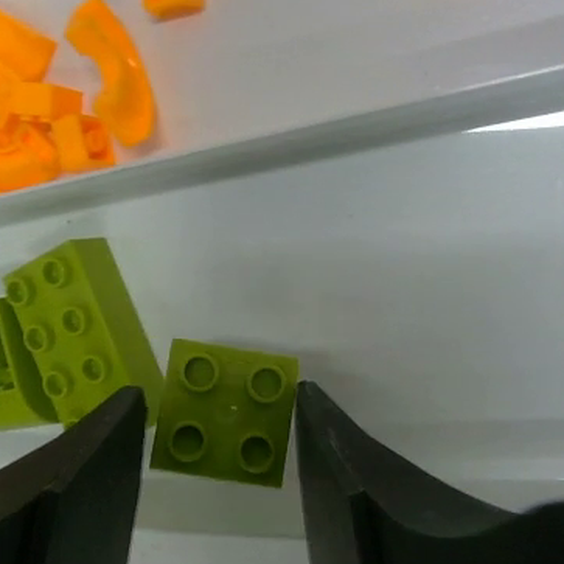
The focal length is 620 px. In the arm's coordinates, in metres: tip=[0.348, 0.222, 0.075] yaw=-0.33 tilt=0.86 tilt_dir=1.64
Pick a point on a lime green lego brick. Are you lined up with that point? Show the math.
Lime green lego brick: pixel (229, 398)
Spot straight below the gripper: (219, 397)
Error right in the image ≈ 0.002 m
Error up in the image ≈ 0.001 m
Image right, in the arm's axes = (cos(yaw), sin(yaw)) = (cos(-0.33), sin(-0.33)) = (0.946, -0.324)
Image up, in the arm's axes = (-sin(yaw), cos(yaw)) = (0.324, 0.946)
Move = error right · image right + error up · image up = 0.002 · (0.946, -0.324) + 0.001 · (0.324, 0.946) = (0.002, 0.000) m
Goal = tip + move = (0.348, 0.222) + (0.002, 0.000) = (0.350, 0.222) m
Distance to move = √(0.002² + 0.000²) = 0.002 m
Lined up (within 0.02 m)? 0.002 < 0.02, so yes
